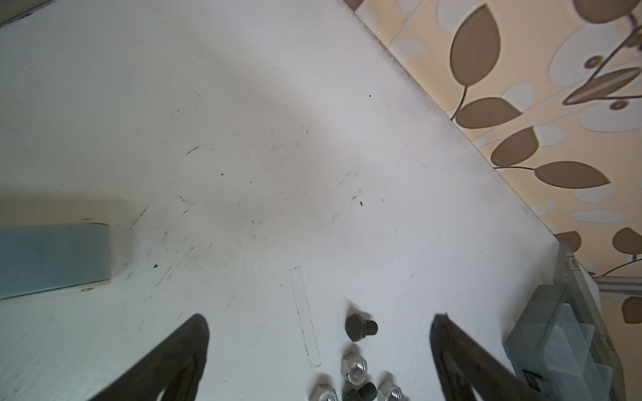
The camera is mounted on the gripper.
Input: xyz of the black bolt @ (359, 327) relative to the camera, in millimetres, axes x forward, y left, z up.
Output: 227, -40, -122
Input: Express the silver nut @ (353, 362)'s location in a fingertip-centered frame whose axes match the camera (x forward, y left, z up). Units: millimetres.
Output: 127, -33, -100
